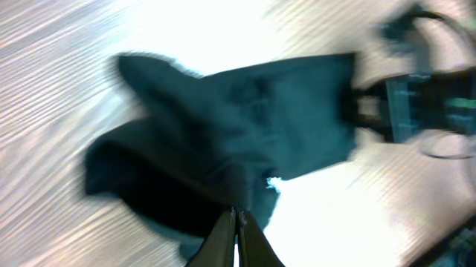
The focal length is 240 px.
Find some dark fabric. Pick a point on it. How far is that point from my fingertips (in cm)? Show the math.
Where the fingertips would meet: pixel (236, 219), depth ≈ 9.5 cm
Dark fabric: pixel (243, 125), depth ≈ 32.5 cm
Ahead = object depth − fingertip depth = 32.5 − 9.5 = 23.0 cm
Right of the fingertips ≈ 0.7 cm
Down from the fingertips ≈ -4.5 cm
Distance = √(ahead² + right² + down²) = √(23.0² + 0.7² + (-4.5)²) = 23.4 cm
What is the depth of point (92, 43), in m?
0.281
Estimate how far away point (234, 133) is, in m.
0.322
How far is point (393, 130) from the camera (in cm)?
23.5
